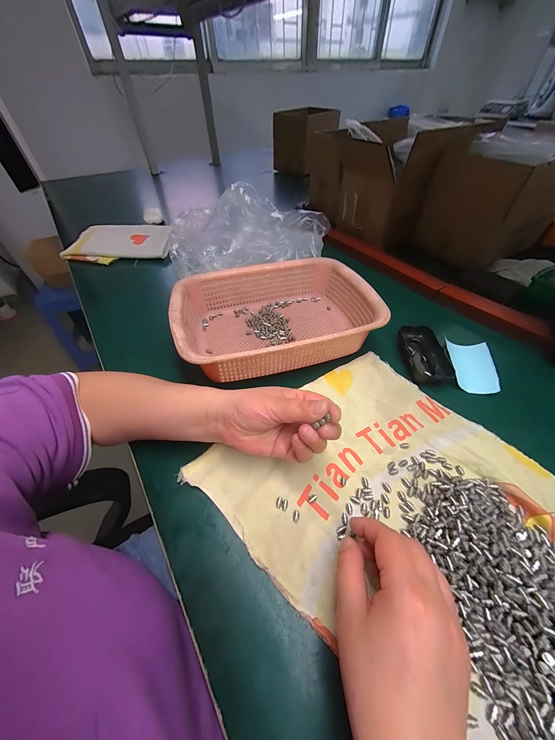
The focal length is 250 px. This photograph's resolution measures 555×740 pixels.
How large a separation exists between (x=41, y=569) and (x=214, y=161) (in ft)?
5.362

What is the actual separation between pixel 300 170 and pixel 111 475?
1.335 meters

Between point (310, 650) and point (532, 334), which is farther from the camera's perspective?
point (532, 334)

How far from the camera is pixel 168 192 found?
48.95 inches

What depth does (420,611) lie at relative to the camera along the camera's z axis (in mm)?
148

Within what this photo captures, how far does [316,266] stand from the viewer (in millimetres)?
466

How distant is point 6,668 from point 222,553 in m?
0.136

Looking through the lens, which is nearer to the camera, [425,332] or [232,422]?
[232,422]

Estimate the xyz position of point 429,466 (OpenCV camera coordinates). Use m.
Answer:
(0.170, 0.108, 0.285)

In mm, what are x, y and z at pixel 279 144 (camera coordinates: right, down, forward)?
(9, -979, 1109)

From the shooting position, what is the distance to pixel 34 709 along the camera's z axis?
14.1 cm

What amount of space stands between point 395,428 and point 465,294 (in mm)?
337

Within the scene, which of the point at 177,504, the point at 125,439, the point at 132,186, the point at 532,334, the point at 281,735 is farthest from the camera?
the point at 132,186

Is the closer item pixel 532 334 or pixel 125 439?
pixel 125 439

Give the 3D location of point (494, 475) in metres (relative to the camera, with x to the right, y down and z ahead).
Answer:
(0.231, 0.112, 0.271)

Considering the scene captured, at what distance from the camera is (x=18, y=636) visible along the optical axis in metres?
0.153

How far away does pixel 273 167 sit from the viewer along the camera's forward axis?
115.8 centimetres

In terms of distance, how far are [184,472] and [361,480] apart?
194mm

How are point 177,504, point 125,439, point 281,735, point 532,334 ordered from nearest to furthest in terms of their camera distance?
1. point 281,735
2. point 177,504
3. point 125,439
4. point 532,334

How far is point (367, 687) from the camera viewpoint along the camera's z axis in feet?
0.458

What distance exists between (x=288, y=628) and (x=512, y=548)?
0.661ft

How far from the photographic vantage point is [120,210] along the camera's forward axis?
1.269 meters

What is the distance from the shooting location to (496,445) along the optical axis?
0.302 metres
